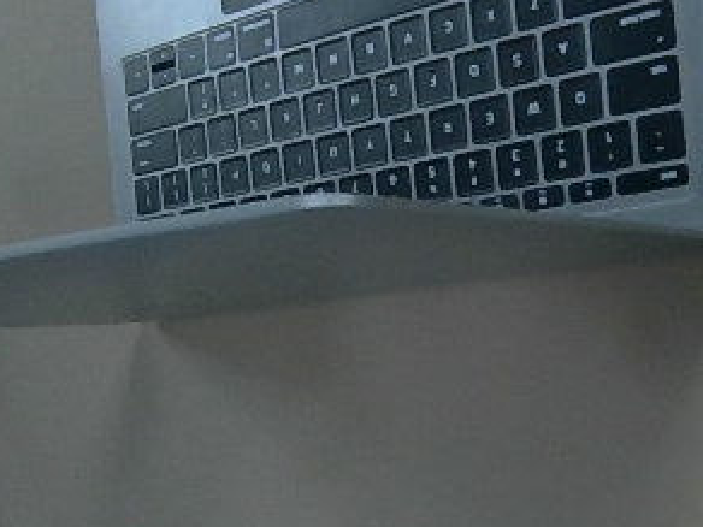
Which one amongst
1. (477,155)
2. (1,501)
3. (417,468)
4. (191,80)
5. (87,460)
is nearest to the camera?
(477,155)

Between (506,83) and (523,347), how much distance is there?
0.099m

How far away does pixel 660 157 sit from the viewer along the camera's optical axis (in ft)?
1.226

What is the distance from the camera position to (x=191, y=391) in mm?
534

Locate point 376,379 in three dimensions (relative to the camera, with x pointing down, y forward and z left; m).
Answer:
(0.048, 0.464, -0.010)

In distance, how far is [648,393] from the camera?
0.386 meters

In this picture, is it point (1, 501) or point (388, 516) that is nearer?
point (388, 516)

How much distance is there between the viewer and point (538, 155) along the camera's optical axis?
405mm

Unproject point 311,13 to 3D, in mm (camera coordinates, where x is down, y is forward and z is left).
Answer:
(-102, 472, 15)

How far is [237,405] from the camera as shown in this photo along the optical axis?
51.5 centimetres

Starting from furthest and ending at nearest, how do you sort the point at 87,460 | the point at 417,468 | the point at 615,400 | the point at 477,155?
the point at 87,460
the point at 417,468
the point at 477,155
the point at 615,400

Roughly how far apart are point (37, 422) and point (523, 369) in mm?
303

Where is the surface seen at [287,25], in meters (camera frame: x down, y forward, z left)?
(-0.099, 0.481, 0.026)

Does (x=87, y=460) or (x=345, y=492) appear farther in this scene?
(x=87, y=460)

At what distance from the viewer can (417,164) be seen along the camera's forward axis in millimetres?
437

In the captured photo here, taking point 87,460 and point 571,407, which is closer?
point 571,407

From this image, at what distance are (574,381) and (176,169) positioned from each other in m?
0.218

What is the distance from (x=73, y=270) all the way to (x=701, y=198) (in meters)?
0.202

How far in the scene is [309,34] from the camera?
47.3 centimetres

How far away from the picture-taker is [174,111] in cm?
52.5

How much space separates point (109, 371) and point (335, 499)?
0.503ft

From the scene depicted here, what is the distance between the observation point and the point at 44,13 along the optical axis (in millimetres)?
599

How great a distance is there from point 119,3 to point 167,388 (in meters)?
0.183
